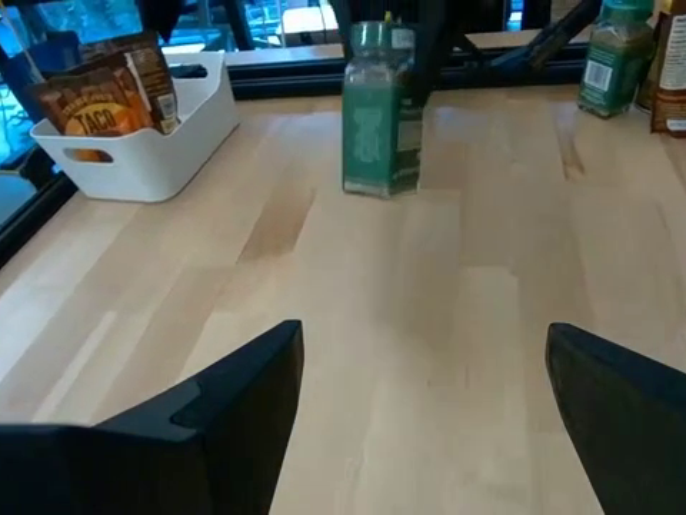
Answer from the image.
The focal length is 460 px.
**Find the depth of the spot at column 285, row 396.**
around 3.6 inches

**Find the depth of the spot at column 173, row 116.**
around 21.7 inches

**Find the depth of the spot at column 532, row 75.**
around 21.0 inches

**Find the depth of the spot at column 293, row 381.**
around 3.8 inches

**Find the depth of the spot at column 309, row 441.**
around 11.0 inches

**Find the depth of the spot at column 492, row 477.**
around 9.6 inches

